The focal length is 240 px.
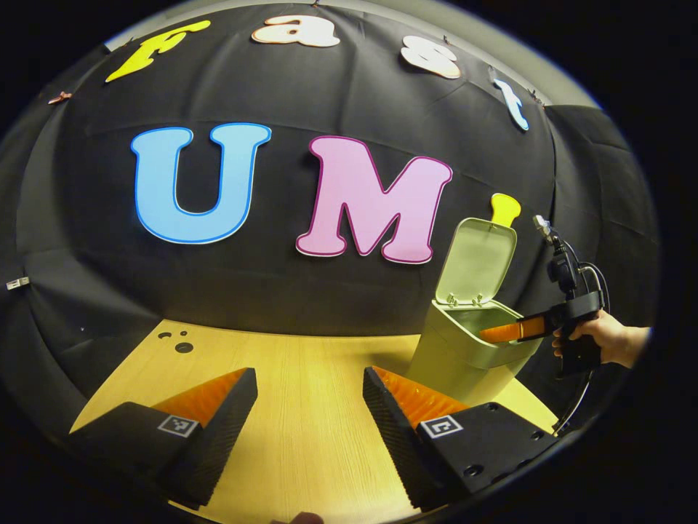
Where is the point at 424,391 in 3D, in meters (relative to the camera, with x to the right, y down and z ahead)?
(0.046, 0.081, 0.109)

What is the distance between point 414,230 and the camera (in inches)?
22.20

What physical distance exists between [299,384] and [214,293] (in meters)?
0.33

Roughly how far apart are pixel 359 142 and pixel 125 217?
1.888ft

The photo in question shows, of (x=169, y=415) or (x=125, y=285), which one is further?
(x=125, y=285)

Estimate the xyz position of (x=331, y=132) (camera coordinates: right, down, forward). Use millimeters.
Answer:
(-24, -311, 422)

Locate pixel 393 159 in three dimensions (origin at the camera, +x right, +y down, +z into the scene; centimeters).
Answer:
(11.1, -26.3, 48.2)

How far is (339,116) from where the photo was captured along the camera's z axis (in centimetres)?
41.1

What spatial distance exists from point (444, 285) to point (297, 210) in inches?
13.77

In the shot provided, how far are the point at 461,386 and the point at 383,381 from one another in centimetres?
28.4

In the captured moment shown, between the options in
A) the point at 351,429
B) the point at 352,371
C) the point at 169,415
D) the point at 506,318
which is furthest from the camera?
the point at 352,371

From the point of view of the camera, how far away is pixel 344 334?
65.8 cm

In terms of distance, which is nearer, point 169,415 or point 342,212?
point 169,415

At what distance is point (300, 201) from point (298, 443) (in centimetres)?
54.4

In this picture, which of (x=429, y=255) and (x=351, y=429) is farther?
(x=429, y=255)

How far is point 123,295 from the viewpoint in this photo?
16.33 inches

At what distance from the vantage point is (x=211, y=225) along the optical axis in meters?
0.43

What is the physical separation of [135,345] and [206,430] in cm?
74.1

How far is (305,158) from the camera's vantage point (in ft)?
1.42

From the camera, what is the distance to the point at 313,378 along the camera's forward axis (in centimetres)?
48.7

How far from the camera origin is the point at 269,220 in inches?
18.41

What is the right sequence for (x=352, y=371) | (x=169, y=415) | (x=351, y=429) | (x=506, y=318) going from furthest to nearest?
(x=352, y=371)
(x=506, y=318)
(x=351, y=429)
(x=169, y=415)

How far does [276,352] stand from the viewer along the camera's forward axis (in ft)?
1.82
